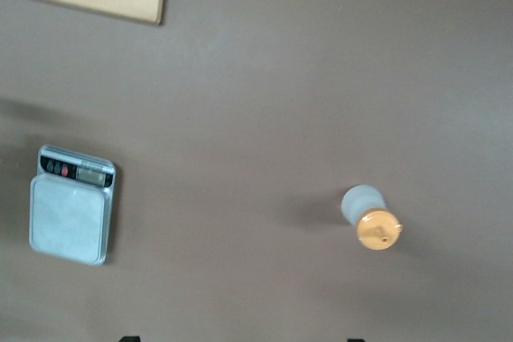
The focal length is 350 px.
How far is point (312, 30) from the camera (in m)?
0.543
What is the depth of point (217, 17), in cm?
55.5
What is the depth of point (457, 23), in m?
0.518
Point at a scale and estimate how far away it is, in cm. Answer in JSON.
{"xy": [73, 183], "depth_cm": 62.6}
